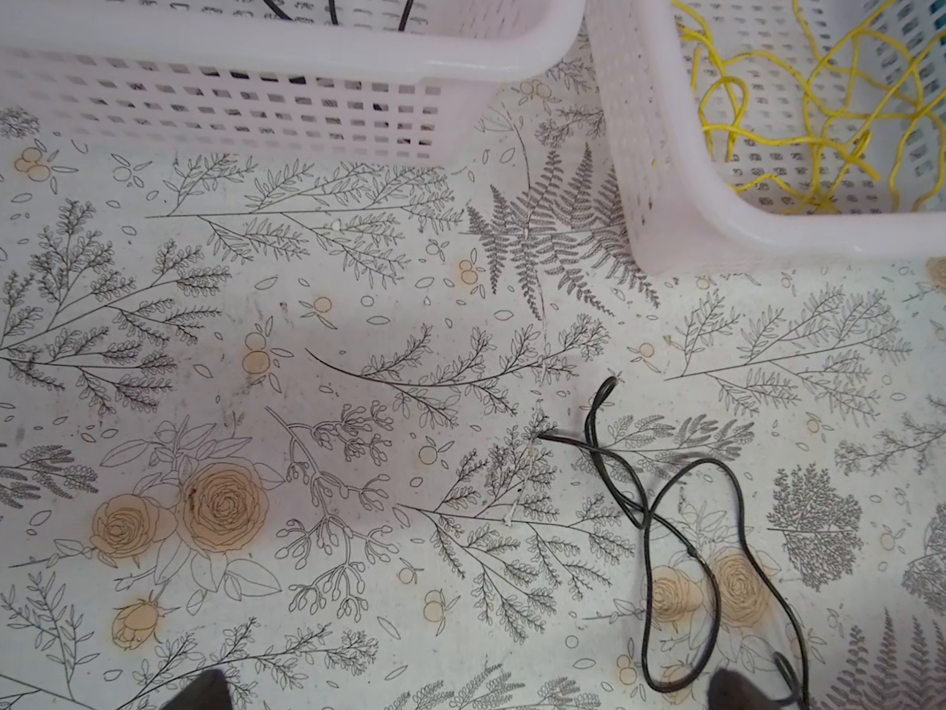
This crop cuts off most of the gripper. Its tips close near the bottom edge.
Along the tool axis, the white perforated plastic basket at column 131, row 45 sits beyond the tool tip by 5 inches.
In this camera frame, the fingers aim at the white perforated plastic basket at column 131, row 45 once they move up.
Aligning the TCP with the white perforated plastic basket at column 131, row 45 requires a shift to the left.
